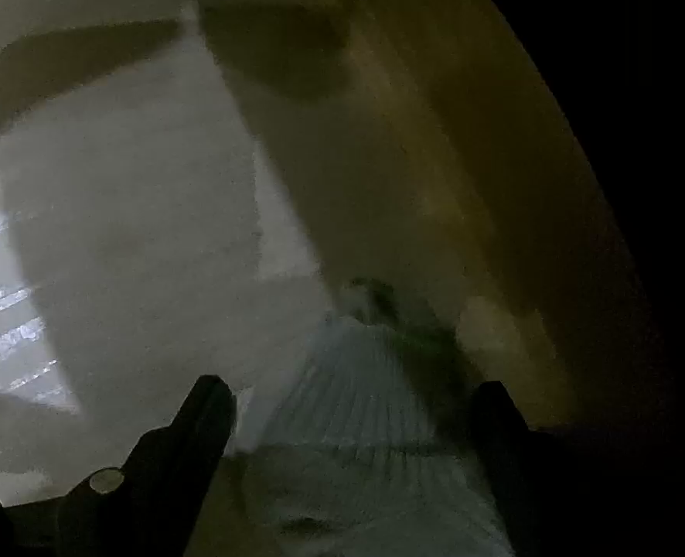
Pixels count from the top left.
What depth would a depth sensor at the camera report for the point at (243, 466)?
About 143 mm
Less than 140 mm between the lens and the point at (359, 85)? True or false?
False
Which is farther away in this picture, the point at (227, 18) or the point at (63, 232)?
The point at (227, 18)
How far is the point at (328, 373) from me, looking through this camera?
About 162 mm
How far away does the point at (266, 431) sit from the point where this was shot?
About 149 mm
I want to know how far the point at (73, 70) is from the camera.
About 142 mm
